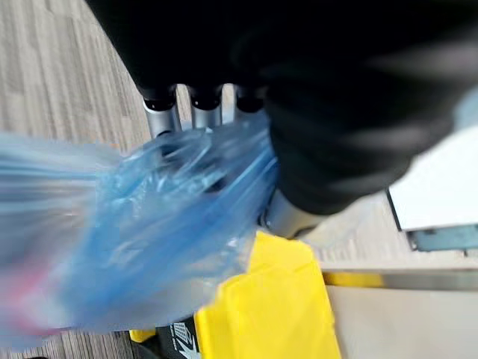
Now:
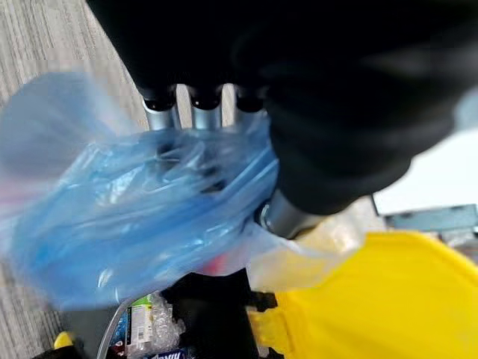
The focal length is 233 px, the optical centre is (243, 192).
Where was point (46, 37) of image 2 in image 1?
hidden
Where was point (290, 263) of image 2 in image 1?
hidden
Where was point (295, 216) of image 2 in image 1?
on the gripper
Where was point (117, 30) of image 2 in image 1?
on the gripper
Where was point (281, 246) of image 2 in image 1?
hidden
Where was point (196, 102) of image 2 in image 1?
on the gripper
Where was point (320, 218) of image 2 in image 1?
on the gripper
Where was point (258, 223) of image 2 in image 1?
on the gripper
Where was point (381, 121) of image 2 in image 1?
on the gripper
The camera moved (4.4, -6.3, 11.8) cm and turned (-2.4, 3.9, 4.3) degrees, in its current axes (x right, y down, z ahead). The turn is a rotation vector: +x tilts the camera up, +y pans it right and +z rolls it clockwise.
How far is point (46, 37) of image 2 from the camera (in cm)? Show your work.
Match in image 1: hidden, so can't triangulate
Depth ≈ 55.2 cm
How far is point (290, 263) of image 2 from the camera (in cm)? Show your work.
Match in image 1: hidden, so can't triangulate
Depth ≈ 15.7 cm
